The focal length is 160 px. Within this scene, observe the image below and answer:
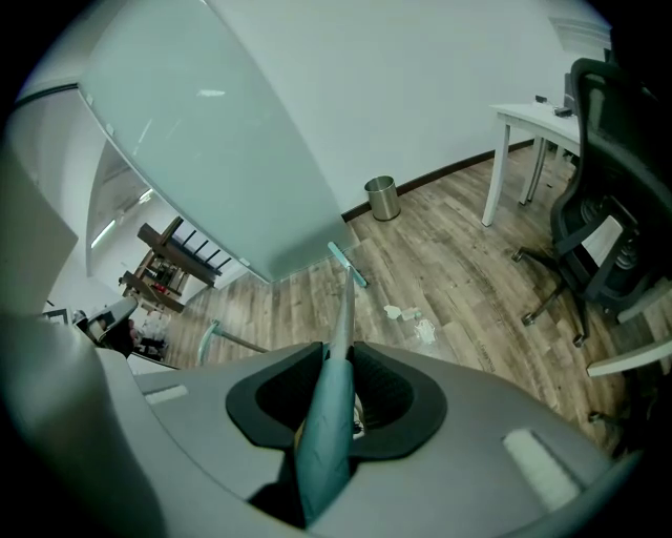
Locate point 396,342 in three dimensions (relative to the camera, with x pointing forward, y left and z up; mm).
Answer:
(744, -297, -391)

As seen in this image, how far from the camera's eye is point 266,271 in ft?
4.274

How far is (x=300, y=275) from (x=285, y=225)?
1.534 ft

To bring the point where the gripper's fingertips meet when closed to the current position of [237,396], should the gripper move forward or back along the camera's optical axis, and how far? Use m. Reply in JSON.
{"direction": "back", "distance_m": 0.062}

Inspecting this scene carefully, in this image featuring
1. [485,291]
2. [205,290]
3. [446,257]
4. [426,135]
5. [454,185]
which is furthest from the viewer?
[205,290]

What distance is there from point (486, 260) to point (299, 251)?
1265mm

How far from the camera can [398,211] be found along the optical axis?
122.7 centimetres

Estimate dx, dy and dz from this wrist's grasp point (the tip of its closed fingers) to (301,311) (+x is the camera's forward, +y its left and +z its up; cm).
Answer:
(99.5, 26.0, -27.5)

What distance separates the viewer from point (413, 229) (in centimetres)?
108.9

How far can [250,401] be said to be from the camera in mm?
44

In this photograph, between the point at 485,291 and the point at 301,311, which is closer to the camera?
the point at 485,291

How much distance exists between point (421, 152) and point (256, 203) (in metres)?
1.338

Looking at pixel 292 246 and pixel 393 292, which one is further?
pixel 292 246

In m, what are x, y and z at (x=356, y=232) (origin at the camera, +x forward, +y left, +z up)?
(1.318, -0.149, 0.284)

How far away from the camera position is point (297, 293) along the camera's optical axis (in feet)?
3.984

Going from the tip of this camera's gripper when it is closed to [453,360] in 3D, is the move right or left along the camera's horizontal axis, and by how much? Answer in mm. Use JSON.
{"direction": "right", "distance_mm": 539}

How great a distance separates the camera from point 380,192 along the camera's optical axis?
107.2cm

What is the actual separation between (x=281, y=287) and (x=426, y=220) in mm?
1303

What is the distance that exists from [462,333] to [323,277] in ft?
3.105

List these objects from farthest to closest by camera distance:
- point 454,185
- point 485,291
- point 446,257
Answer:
point 454,185, point 446,257, point 485,291

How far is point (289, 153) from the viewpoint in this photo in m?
0.699

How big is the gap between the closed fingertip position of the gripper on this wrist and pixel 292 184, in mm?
921

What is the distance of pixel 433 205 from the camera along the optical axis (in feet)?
3.712

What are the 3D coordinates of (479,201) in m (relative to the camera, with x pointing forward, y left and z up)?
(0.958, -1.116, 0.517)

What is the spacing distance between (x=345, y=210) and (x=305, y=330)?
103.5 cm

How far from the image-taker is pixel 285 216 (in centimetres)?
96.1

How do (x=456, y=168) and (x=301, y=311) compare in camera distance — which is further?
(x=456, y=168)
